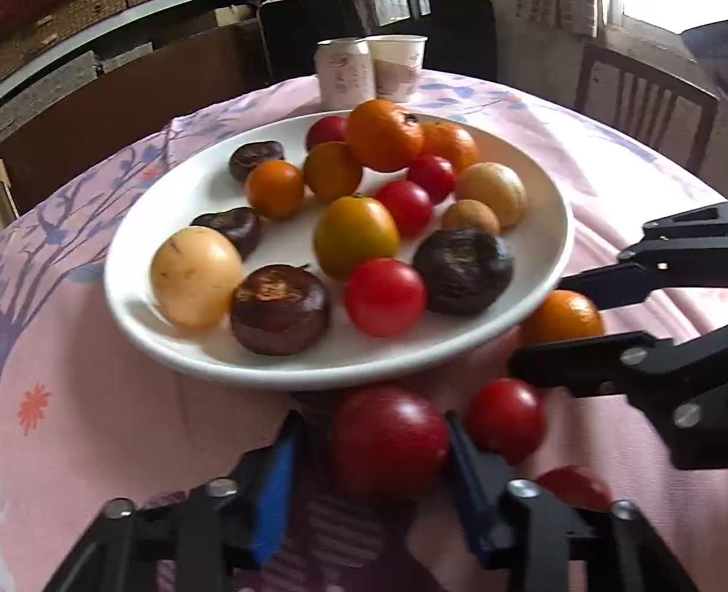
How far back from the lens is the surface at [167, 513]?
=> The depth is 7 centimetres.
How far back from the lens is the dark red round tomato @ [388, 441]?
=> The depth is 9 centimetres.
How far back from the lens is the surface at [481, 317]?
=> The depth is 14 centimetres.
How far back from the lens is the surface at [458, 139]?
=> The depth is 21 centimetres.
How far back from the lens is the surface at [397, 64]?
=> The depth is 36 centimetres.
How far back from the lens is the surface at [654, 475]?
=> The depth is 9 centimetres.
